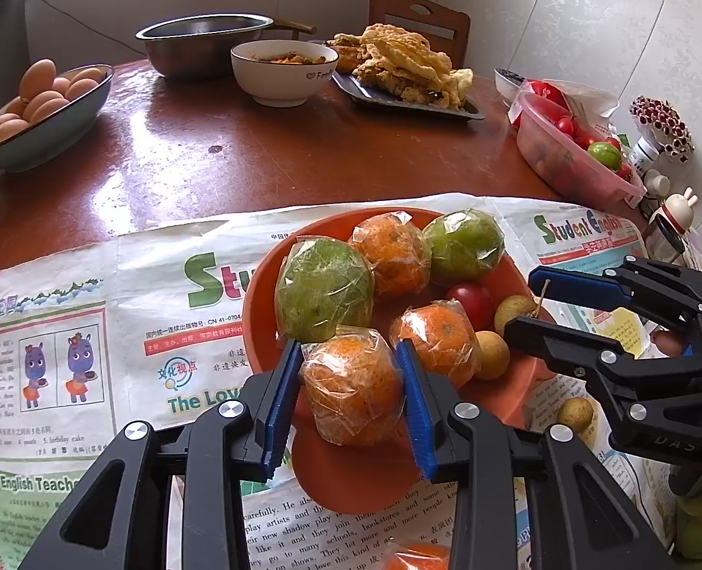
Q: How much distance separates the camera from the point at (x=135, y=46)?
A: 63.2 cm.
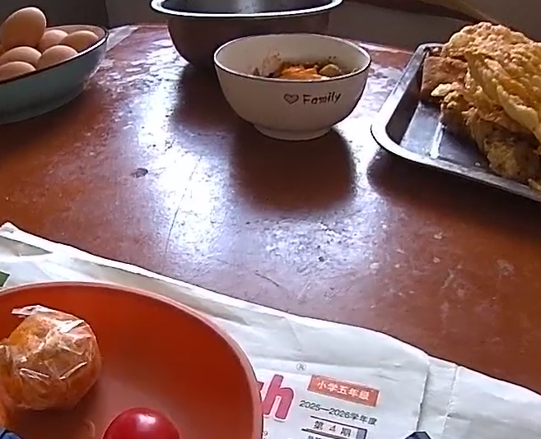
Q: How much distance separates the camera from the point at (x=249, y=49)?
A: 39.8 cm.
